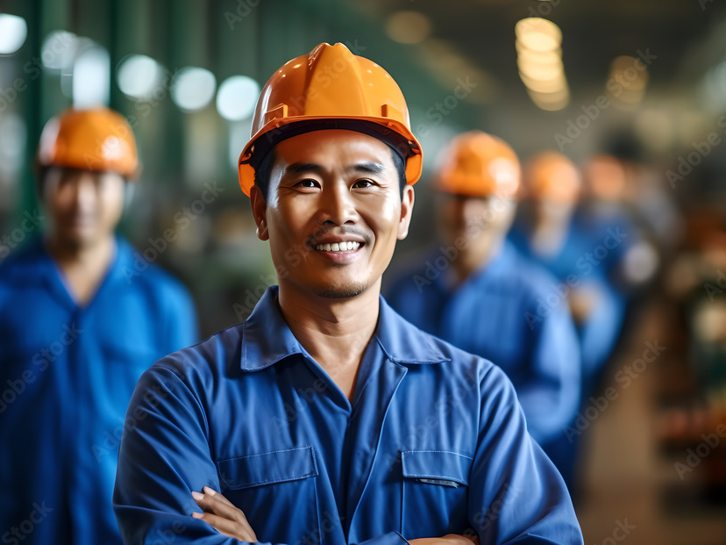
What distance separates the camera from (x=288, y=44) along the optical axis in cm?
592

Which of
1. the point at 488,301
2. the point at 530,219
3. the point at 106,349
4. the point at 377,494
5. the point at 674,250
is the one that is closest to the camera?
the point at 377,494

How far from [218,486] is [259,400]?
16cm

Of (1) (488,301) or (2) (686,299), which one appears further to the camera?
(2) (686,299)

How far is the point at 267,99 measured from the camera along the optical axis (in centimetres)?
144

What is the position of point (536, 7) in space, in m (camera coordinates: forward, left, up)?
(8.03, -1.76, 2.69)

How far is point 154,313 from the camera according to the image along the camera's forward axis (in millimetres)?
2731

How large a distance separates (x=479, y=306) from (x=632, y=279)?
4.19 m

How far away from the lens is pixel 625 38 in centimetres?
965

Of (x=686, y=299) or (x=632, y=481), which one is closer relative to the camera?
(x=632, y=481)

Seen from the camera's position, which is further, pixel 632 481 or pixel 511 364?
pixel 632 481

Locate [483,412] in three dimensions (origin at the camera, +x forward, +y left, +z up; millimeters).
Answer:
(1464, -223, -258)

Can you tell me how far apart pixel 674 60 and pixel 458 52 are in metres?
3.45

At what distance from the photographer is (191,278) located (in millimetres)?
6945

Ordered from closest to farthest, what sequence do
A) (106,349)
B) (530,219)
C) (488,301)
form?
(106,349), (488,301), (530,219)

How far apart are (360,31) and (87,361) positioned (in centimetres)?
330

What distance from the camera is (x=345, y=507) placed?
1.39 meters

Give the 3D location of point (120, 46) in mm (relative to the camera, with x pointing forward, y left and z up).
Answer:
(6278, 1925, 1796)

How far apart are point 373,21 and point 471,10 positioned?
2.06 metres

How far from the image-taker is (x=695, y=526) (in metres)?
5.42

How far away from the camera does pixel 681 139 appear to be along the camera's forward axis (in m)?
11.0

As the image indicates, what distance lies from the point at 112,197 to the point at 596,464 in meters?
5.59

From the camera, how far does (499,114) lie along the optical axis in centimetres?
969
